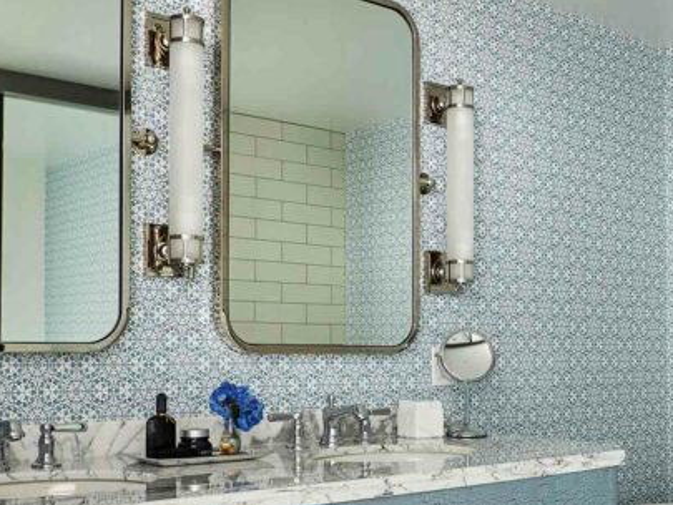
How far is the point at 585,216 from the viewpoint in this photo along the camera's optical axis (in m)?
3.49

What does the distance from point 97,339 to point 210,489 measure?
71 centimetres

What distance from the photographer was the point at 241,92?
270 cm

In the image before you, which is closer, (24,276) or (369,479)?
(369,479)

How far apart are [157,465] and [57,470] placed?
0.66ft

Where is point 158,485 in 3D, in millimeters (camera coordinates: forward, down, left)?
(1881, 431, 321)

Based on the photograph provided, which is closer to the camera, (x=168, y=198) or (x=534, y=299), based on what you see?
(x=168, y=198)

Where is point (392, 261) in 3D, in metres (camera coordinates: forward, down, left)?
(2.93, 0.03, -0.17)

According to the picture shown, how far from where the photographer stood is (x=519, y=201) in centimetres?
328

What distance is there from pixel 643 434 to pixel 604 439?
0.23 metres

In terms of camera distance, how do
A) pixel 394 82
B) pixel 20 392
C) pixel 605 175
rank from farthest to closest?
pixel 605 175
pixel 394 82
pixel 20 392

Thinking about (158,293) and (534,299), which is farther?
(534,299)

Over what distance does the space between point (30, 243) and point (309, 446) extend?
0.82 m

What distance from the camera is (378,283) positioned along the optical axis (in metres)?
2.89

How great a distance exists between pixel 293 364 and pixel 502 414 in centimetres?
79

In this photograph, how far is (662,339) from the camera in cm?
372

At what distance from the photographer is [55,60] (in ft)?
7.99

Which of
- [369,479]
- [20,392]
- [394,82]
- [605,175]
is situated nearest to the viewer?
[369,479]

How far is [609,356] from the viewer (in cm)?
351

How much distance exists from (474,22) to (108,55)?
1.25 m

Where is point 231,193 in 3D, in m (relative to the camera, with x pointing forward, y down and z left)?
(2.65, -0.14, 0.26)

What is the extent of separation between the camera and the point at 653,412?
3634 millimetres

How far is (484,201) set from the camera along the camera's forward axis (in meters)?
3.19
